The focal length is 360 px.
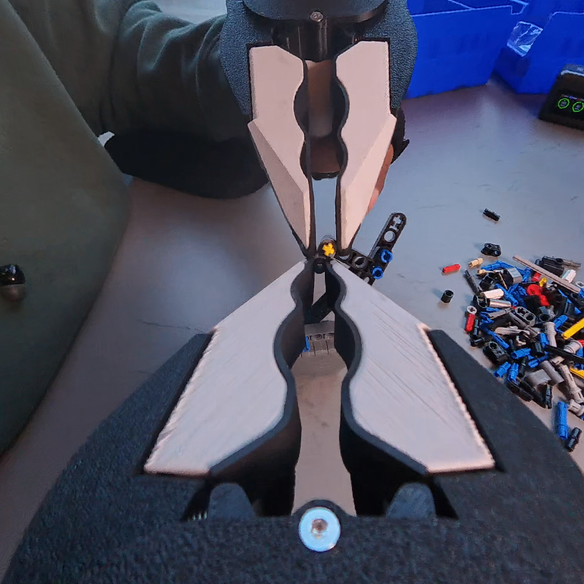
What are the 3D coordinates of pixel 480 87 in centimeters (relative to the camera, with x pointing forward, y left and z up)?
(53.5, -29.5, 31.7)

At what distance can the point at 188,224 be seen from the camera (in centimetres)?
33.4

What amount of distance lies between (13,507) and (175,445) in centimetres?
19.0

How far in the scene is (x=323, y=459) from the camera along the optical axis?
20.1cm

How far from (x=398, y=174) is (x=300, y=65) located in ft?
0.82

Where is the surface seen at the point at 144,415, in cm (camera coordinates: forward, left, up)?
(7.6, 2.9, -2.5)

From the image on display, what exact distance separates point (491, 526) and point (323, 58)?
0.684ft

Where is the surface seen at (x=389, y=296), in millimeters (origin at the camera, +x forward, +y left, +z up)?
(276, -79, -4)

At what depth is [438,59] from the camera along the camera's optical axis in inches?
18.56

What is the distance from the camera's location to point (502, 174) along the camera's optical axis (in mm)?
387

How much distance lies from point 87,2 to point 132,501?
0.41m

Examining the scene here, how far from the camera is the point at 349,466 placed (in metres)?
0.08

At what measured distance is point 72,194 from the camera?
0.28m

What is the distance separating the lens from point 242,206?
35.1cm

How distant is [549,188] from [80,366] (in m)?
0.46

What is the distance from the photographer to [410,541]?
0.158 feet

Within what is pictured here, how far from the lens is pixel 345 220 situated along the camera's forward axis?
14.8cm
